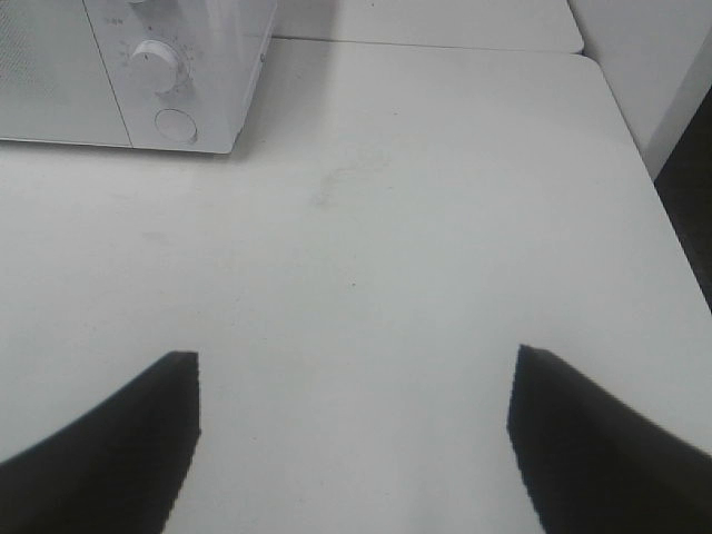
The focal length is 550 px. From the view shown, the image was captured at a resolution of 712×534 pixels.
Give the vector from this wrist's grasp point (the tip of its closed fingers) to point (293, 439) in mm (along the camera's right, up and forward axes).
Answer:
(-42, -96, 246)

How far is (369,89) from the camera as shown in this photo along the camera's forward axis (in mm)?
628

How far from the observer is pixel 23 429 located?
1.198 ft

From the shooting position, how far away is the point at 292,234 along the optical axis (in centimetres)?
48.3

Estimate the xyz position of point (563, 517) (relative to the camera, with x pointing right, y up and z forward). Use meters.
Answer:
(0.036, -0.047, 0.098)

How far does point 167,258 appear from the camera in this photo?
0.460m

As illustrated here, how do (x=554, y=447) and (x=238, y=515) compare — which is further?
(x=238, y=515)

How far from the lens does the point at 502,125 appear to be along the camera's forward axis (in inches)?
23.46

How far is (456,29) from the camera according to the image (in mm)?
721

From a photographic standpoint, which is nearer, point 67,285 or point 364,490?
point 364,490

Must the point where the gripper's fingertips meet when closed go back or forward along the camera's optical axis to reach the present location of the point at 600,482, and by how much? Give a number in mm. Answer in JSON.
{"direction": "back", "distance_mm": 36}

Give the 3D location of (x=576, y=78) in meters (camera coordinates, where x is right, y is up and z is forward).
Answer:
(0.260, 0.198, 0.662)

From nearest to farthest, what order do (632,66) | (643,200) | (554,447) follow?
(554,447) → (643,200) → (632,66)

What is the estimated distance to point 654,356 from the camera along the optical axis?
1.372 feet

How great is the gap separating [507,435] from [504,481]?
30mm

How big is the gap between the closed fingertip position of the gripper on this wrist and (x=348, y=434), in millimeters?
266

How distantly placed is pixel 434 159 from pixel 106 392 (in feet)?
1.165

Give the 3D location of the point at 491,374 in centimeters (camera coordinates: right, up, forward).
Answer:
(9.7, -9.3, 40.2)

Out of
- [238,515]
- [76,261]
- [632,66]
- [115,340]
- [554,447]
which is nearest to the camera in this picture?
[554,447]

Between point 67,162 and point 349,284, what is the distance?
301 millimetres

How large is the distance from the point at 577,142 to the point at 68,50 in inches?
19.02

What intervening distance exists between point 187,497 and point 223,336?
0.113 meters

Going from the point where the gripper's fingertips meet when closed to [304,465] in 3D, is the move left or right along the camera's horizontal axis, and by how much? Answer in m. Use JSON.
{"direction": "left", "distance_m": 0.033}

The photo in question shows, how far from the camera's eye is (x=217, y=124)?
49.6cm

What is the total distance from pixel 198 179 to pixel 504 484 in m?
0.363

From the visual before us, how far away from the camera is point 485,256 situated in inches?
18.70
